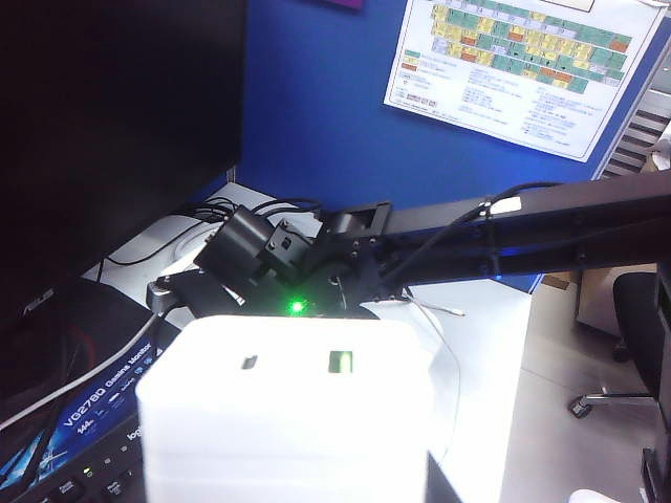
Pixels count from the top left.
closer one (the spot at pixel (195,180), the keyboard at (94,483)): The keyboard at (94,483).
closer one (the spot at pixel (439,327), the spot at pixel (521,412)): The spot at pixel (439,327).
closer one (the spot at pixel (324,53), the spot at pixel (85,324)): The spot at pixel (85,324).
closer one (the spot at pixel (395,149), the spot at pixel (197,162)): The spot at pixel (197,162).
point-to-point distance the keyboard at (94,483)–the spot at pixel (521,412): 1.414 m.
